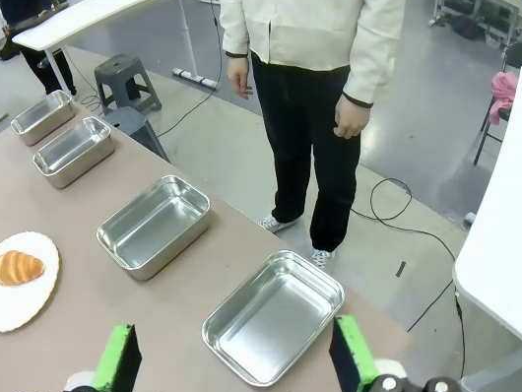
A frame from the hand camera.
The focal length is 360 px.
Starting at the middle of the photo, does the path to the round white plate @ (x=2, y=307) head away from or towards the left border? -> towards
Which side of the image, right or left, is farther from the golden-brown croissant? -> right
